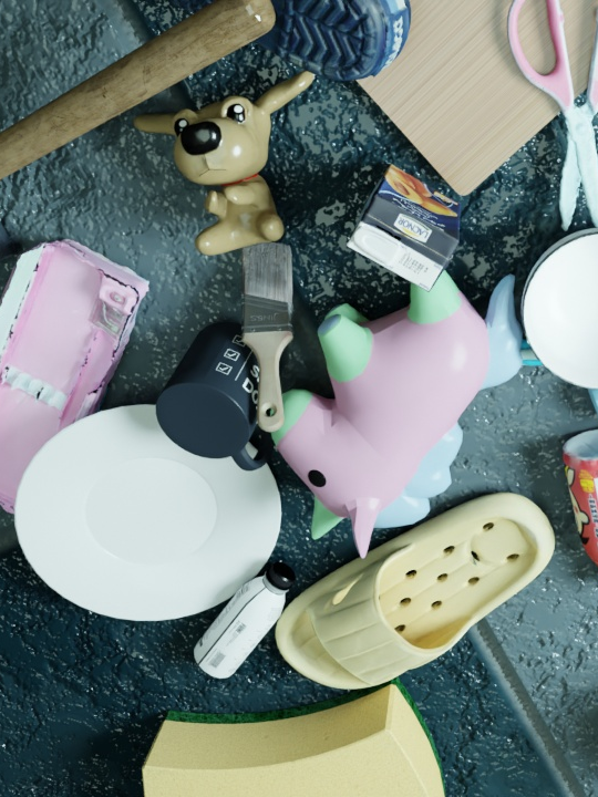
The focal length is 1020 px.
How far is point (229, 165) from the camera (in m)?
0.648
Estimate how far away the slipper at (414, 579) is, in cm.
82.9
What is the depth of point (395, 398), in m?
0.690
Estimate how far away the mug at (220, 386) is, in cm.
76.5
